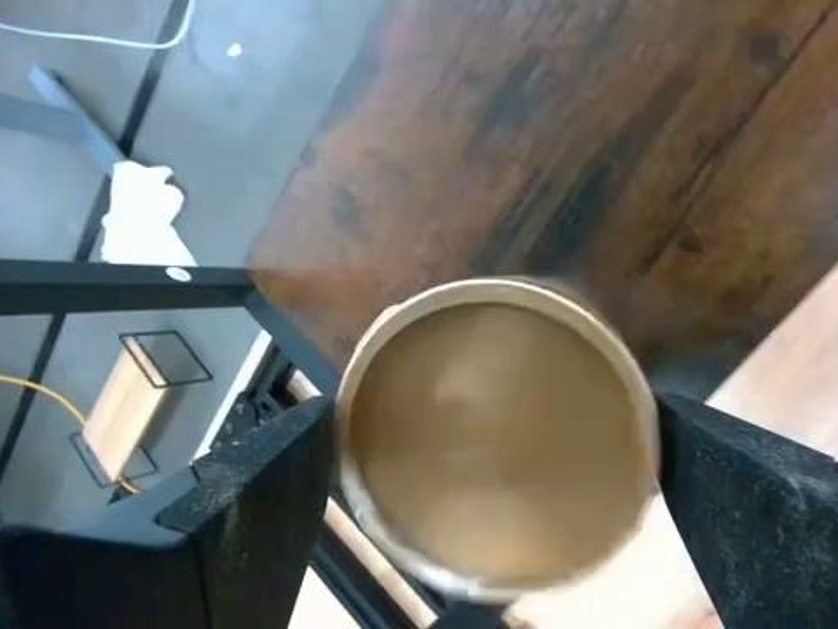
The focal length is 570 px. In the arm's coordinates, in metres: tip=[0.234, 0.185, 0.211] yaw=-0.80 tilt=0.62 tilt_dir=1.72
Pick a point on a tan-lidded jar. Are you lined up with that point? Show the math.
Tan-lidded jar: pixel (493, 439)
Where the gripper would land, going straight down: (495, 418)
Gap right in the picture ≈ 0.001 m
Gap up in the picture ≈ -0.004 m
Picture right, in the arm's axes = (cos(yaw), sin(yaw)) = (cos(-0.80), sin(-0.80)) = (0.697, -0.717)
Picture up, in the arm's axes = (-sin(yaw), cos(yaw)) = (0.717, 0.697)
Move = gap right × picture right + gap up × picture up = 0.001 × (0.697, -0.717) + (-0.004) × (0.717, 0.697) = (-0.002, -0.004) m
Goal = tip + move = (0.234, 0.185) + (-0.002, -0.004) = (0.232, 0.181) m
Length of the move = √((-0.002)² + (-0.004)²) = 0.004 m
Lined up (within 0.02 m)? 0.004 < 0.02, so yes
